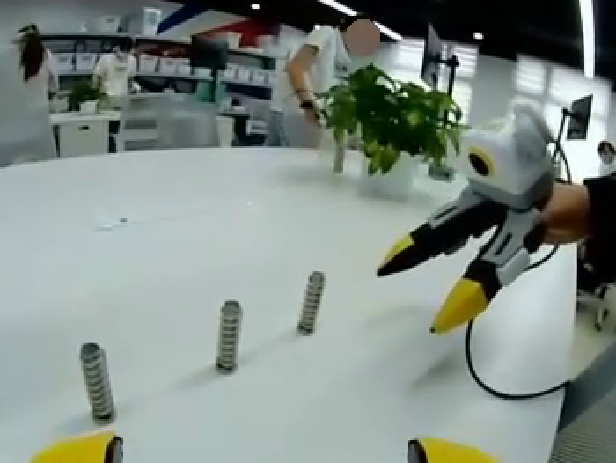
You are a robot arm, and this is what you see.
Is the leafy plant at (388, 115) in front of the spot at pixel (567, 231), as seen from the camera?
no

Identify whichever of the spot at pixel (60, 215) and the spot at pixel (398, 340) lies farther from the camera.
the spot at pixel (60, 215)

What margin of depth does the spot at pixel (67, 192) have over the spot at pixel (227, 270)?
0.189 meters

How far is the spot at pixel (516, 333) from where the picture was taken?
0.390 meters

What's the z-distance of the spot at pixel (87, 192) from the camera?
0.624 meters

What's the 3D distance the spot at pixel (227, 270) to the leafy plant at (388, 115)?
0.590 meters

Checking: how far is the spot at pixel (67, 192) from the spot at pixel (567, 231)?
0.775 meters

